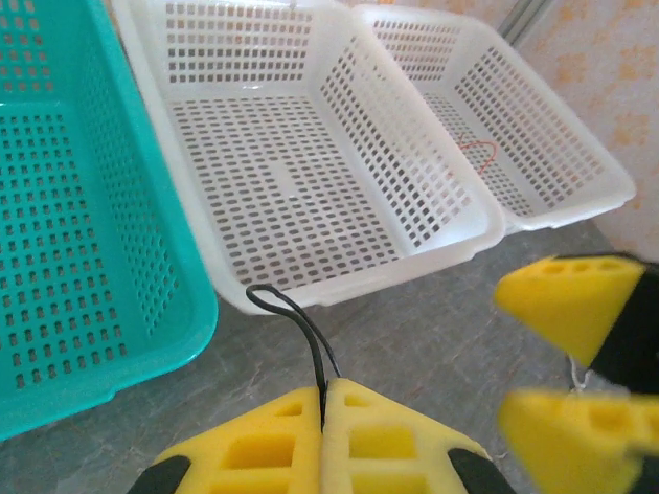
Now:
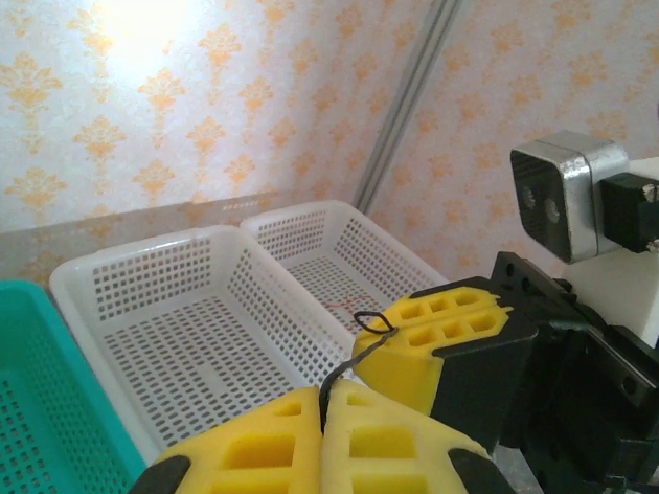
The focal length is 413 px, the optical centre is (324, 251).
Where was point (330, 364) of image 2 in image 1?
[428, 194]
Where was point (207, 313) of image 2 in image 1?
[292, 111]
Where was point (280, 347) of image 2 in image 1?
[370, 167]
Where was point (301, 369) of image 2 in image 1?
[390, 197]
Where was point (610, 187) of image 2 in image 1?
moved
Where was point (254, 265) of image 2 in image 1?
[360, 59]
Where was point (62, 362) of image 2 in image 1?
[110, 84]
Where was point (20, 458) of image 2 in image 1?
[63, 192]
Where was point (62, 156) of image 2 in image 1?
out of view
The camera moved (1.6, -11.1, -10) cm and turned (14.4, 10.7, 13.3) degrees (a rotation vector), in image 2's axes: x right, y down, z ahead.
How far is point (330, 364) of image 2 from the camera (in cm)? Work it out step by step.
Match in image 1: (428, 194)
Lens distortion: small
Corrected for the turn = (428, 194) rotated by (-14.4, -10.7, -13.3) degrees = (345, 285)
Disparity in y = 285 − 364 = -79 px
Pixels from centre = 285 − 251 = 34 px
Depth = (focal length × move down − pixels from centre × move ahead) ÷ disparity = (413 × (-11.1) − 34 × (-10)) ÷ (-79) = (-4584.3 − (-340)) ÷ (-79) = -4244.3 ÷ (-79) = 53.7 cm
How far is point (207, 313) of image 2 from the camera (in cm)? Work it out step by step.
Match in image 1: (292, 111)
Lens distortion: small
Corrected for the turn = (292, 111) rotated by (-14.4, -10.7, -13.3) degrees = (197, 236)
Disparity in y = 236 − 313 = -77 px
Pixels from centre = 236 − 251 = -15 px
Depth = (focal length × move down − pixels from centre × move ahead) ÷ disparity = (413 × (-11.1) − (-15) × (-10)) ÷ (-77) = (-4584.3 − 150) ÷ (-77) = -4734.3 ÷ (-77) = 61.5 cm
